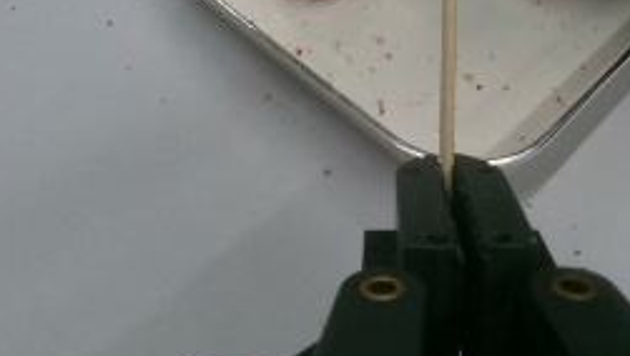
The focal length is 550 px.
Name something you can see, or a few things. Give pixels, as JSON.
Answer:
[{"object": "tray", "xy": [555, 139]}, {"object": "thin wooden skewer", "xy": [450, 21]}]

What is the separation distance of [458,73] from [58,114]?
0.392 ft

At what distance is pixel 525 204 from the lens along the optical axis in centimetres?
14.6

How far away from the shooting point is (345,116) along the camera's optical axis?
0.151 meters

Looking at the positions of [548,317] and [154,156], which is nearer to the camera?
[548,317]

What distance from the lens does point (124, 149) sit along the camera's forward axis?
0.161 m

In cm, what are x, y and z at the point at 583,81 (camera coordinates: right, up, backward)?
(8.7, 3.1, -16.6)

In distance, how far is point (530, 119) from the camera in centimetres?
15.9

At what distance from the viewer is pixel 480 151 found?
15.3 centimetres

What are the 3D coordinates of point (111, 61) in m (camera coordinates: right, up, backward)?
(-0.062, 0.036, -0.179)

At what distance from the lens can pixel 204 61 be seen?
17.8 cm

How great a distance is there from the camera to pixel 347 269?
0.454 ft

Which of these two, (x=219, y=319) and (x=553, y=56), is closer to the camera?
(x=219, y=319)

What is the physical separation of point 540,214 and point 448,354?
0.084 m

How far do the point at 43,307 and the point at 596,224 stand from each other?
0.142m

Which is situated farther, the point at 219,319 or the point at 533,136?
the point at 533,136

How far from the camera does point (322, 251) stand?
14.1 centimetres
